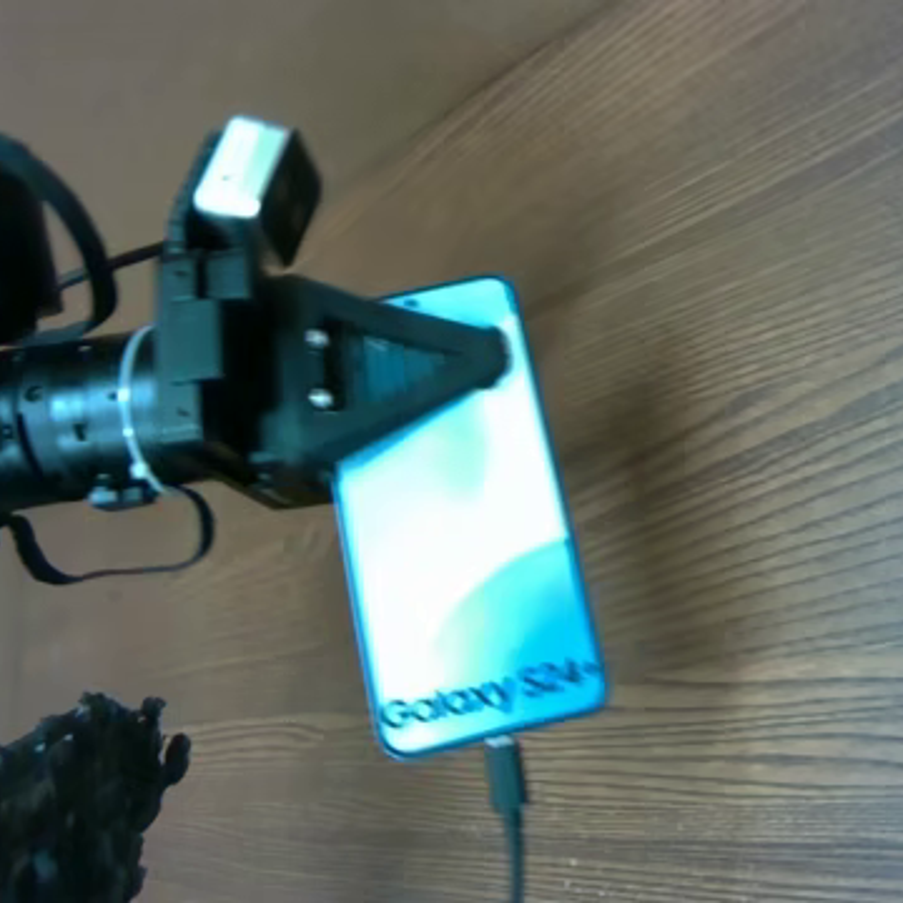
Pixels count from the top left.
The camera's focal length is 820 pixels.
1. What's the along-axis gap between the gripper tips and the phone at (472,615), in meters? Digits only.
0.14
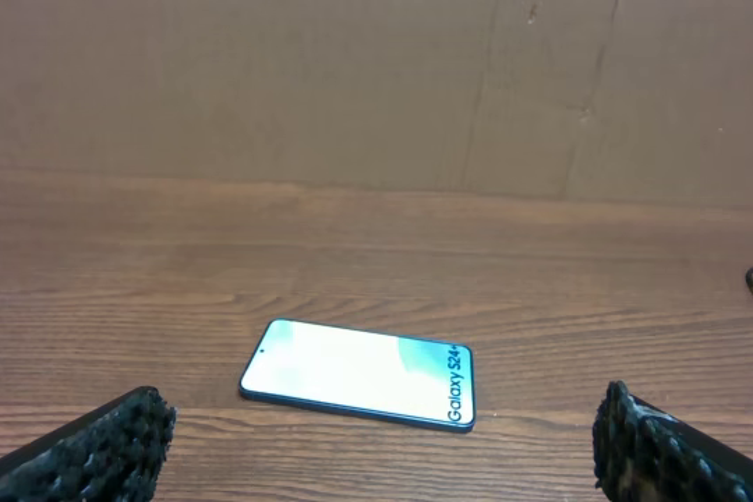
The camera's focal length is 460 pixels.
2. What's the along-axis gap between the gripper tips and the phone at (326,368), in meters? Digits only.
0.18
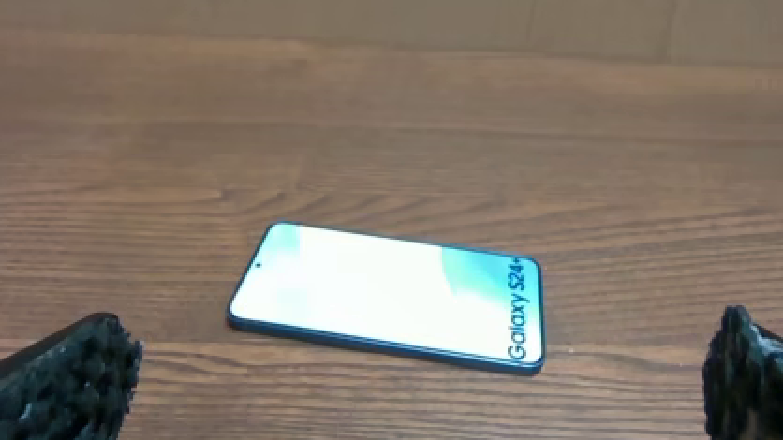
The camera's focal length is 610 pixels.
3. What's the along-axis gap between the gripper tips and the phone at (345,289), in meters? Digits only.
0.18
